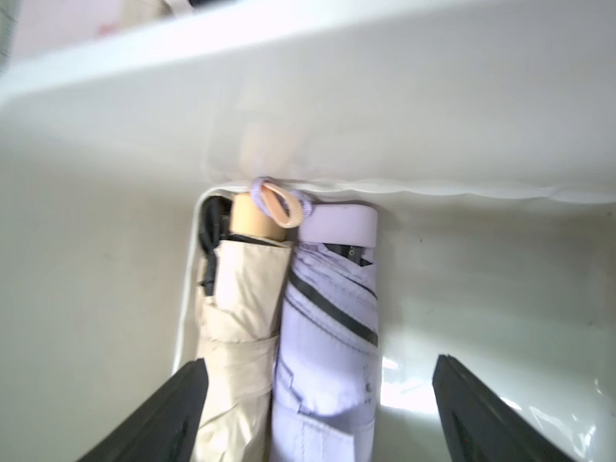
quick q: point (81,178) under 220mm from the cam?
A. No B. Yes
B.
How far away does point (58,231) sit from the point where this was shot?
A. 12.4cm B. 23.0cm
A.
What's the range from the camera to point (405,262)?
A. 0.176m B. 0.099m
A.
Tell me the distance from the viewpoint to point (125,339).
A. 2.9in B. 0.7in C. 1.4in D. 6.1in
D.
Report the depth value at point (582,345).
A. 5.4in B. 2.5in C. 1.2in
A.
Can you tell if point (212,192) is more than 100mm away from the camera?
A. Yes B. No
A.
